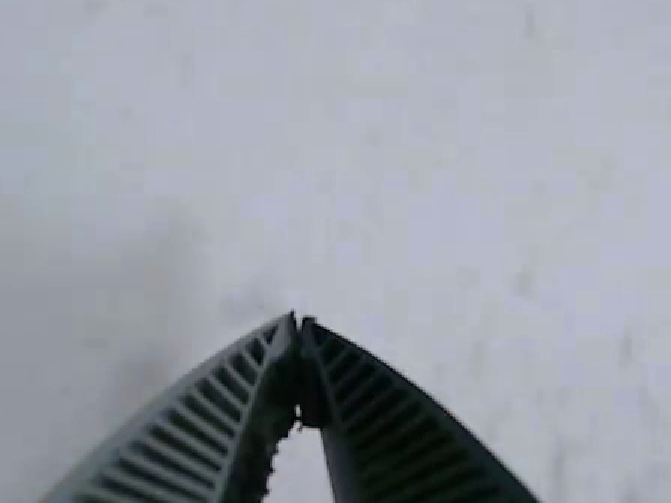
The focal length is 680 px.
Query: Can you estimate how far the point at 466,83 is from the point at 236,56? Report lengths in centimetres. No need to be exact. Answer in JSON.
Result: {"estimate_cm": 6}
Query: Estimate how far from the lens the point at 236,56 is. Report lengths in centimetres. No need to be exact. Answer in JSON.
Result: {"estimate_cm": 18}
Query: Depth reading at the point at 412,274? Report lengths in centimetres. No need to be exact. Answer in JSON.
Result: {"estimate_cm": 17}
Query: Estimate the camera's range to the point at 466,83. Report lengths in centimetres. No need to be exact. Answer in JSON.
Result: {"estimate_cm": 18}
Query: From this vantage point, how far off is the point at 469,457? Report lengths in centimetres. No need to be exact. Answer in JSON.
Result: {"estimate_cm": 9}
